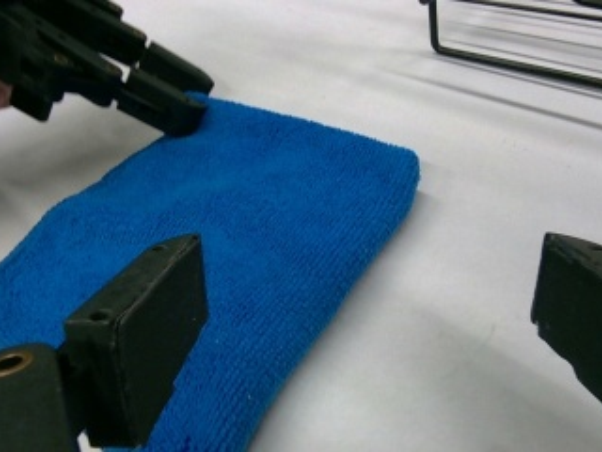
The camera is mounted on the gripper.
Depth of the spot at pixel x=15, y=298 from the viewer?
7.2 in.
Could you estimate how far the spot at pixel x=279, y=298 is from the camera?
5.5 in.
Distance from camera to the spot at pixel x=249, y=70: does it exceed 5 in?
Yes.
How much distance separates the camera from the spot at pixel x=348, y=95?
9.1 in.
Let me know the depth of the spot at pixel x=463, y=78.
8.4 in.
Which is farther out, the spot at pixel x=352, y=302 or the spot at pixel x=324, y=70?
The spot at pixel x=324, y=70.
